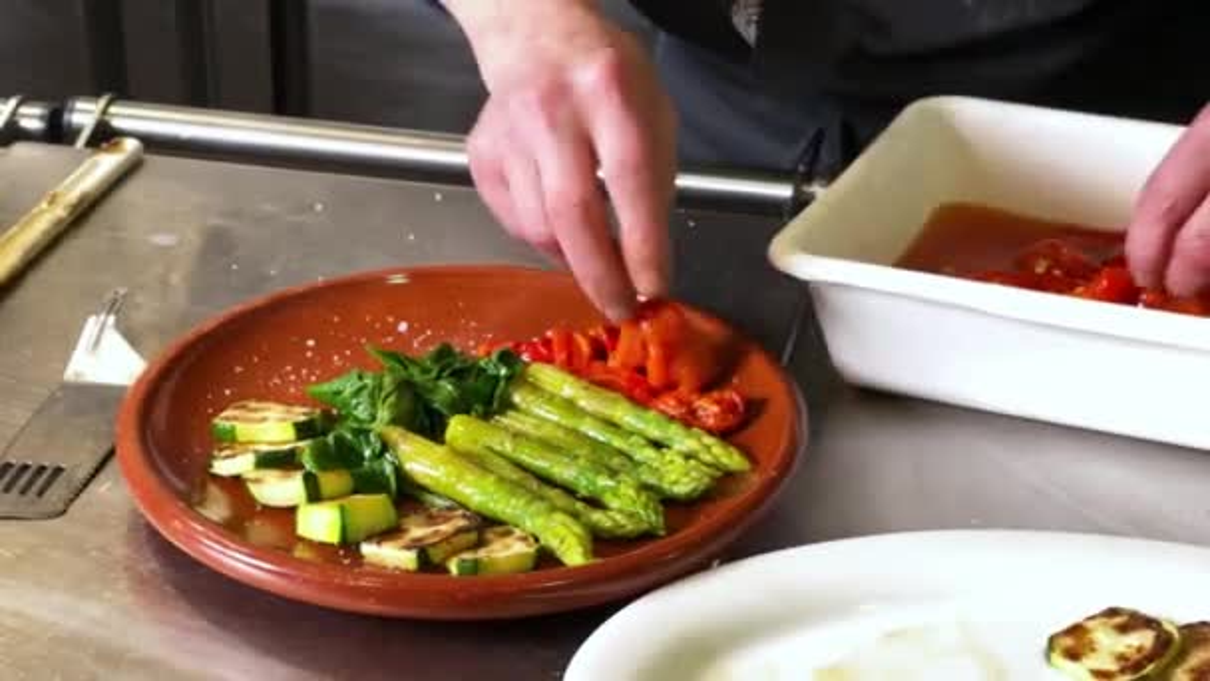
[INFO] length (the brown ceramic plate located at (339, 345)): 1 foot.
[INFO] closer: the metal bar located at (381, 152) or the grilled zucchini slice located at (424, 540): The grilled zucchini slice.
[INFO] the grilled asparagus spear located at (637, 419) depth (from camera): 4 feet.
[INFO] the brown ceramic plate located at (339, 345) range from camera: 4 feet.
